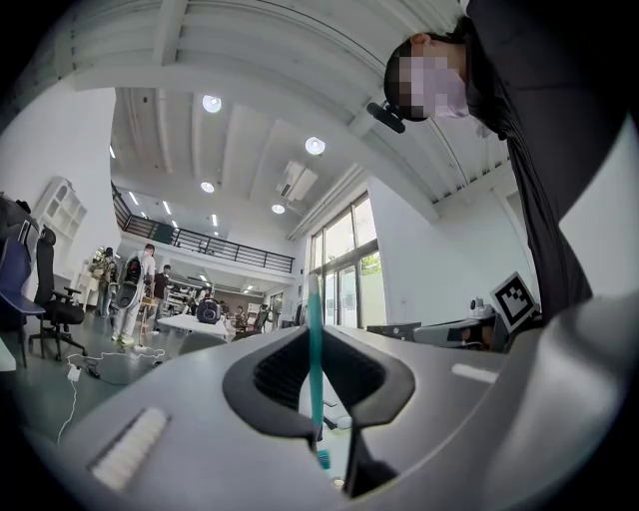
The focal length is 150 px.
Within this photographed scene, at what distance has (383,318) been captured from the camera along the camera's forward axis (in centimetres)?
292.9

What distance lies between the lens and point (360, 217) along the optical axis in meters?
4.418

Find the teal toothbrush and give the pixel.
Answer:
(317, 372)

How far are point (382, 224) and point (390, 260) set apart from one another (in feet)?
2.947

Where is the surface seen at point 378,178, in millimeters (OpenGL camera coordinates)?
(684, 846, -1511)

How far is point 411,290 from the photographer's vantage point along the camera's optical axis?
2.288 m

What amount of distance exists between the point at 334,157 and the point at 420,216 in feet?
11.631

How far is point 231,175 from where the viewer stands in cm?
529.9

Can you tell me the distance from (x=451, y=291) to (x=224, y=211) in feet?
25.990

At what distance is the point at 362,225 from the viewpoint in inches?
167.59

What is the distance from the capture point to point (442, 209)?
2.036 meters

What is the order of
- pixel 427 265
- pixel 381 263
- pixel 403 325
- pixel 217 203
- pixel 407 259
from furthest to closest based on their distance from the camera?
pixel 217 203
pixel 381 263
pixel 407 259
pixel 427 265
pixel 403 325

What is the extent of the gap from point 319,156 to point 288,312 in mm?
6280

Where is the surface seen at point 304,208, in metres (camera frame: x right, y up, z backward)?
(-0.600, 2.002, -6.427)

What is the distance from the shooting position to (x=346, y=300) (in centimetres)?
403.0

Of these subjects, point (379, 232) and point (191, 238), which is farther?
point (191, 238)

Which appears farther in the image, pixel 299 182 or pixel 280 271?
pixel 280 271

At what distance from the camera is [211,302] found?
1486 millimetres
